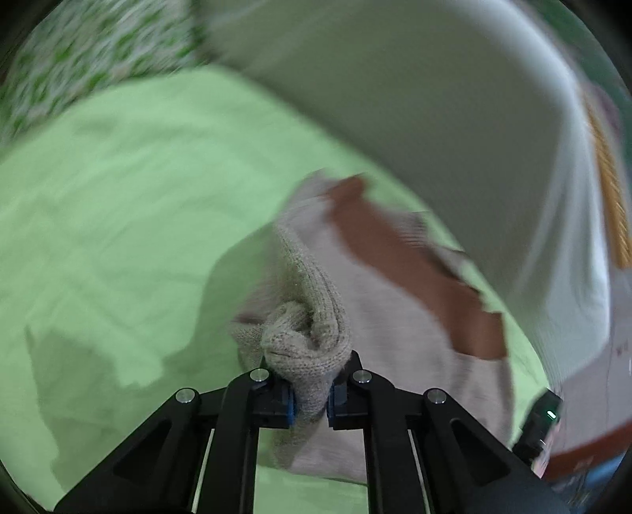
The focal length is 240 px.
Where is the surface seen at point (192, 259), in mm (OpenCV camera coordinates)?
(-97, -4, 183)

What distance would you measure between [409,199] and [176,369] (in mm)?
342

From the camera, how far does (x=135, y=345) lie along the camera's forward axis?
13.3 cm

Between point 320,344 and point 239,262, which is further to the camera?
point 239,262

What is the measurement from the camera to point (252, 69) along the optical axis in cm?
28.0

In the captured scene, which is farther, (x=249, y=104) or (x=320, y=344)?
(x=249, y=104)

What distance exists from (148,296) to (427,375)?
0.269 m

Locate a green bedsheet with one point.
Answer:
(99, 205)

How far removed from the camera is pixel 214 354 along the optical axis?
0.160m

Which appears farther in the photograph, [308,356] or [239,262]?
[239,262]

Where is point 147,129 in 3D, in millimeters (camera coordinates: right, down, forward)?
(-185, -152, 197)

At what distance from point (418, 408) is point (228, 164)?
25.9 cm

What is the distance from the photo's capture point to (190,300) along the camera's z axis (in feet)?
0.558

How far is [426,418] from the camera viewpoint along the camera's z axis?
2.41 inches

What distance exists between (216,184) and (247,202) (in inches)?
1.47

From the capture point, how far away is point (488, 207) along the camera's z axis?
260 mm

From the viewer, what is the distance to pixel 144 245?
16.6cm

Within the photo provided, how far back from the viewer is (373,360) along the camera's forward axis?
0.198 metres

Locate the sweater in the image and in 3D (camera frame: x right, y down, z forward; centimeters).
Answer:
(311, 344), at (0.0, 3.0, 9.0)
